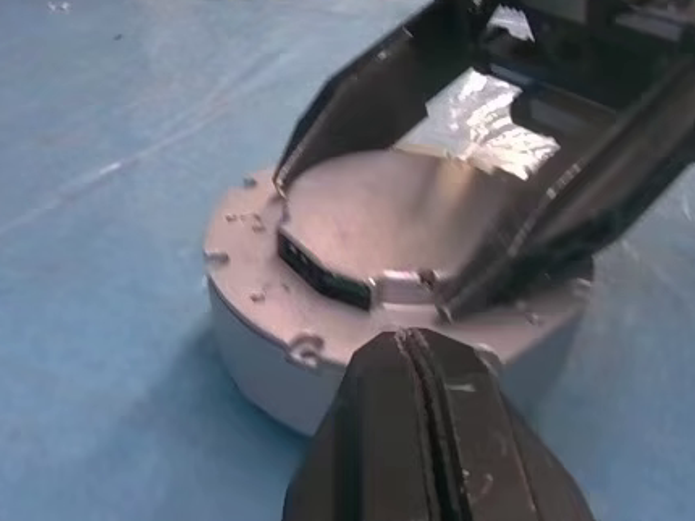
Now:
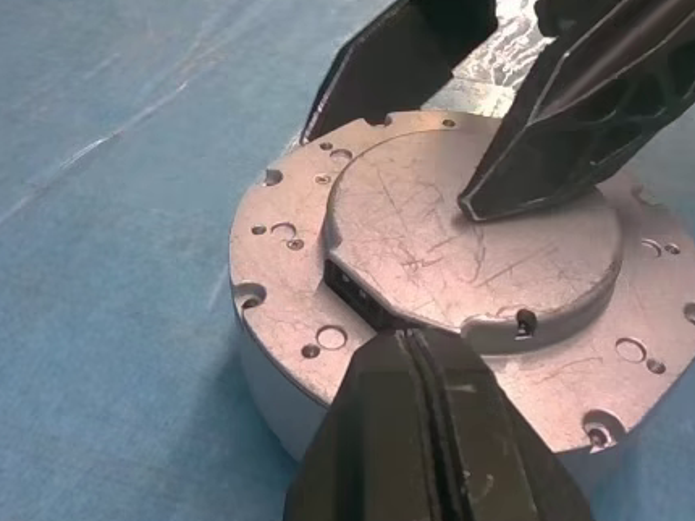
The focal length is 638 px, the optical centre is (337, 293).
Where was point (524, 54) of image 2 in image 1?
[501, 118]
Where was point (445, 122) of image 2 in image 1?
moved
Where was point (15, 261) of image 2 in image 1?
[39, 246]
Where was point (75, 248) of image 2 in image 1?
[90, 240]
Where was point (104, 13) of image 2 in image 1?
[137, 66]
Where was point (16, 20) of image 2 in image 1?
[62, 67]
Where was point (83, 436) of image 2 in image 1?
[79, 375]
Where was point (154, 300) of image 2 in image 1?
[152, 282]
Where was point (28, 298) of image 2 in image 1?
[47, 273]
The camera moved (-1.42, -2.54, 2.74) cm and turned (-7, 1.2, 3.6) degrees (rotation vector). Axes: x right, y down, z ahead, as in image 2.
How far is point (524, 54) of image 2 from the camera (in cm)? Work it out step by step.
Match in image 1: (501, 118)
Lens distortion: small
Corrected for the turn = (501, 118) rotated by (7, -1.2, -3.6) degrees = (479, 22)
Shift in x = 479 - 524 = -45 px
Pixels from centre = 479 - 337 = 142 px
Depth = (focal length · move right - pixels from centre · move ahead) / shift = (638 · (-1.42) - 142 · 2.74) / (-45) = (-905.96 - 389.08) / (-45) = -1295.04 / (-45) = 28.8 cm
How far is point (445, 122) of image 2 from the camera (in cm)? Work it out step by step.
Match in image 1: it moved, so can't triangulate
Depth ≈ 15.3 cm
